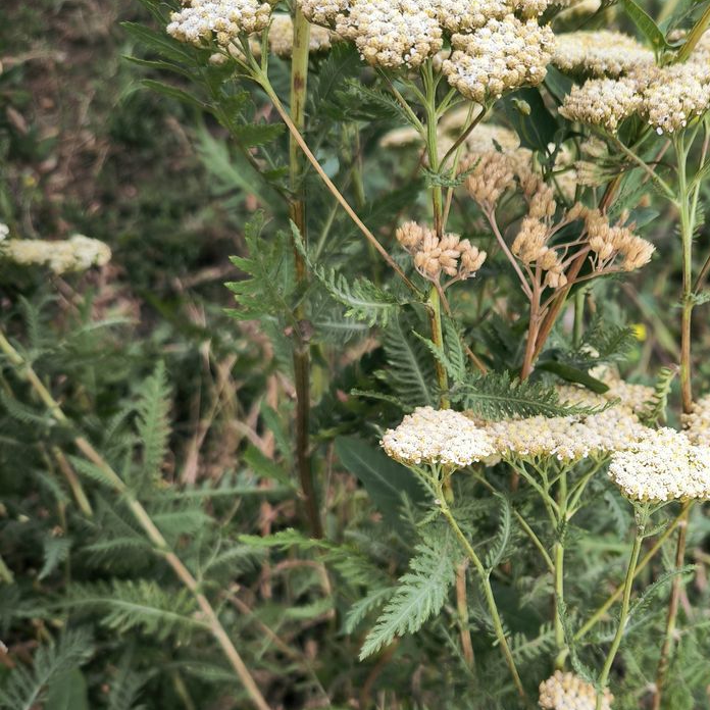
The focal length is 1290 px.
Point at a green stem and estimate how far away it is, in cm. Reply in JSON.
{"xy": [686, 262], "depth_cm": 26.8}
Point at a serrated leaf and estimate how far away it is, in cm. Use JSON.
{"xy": [414, 595], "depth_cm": 25.3}
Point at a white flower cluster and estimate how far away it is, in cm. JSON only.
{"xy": [675, 91], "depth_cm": 25.8}
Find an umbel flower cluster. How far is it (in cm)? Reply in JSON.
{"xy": [416, 5], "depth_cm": 24.6}
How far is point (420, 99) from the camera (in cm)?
26.1
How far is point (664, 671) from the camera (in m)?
0.32
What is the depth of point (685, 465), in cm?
25.7
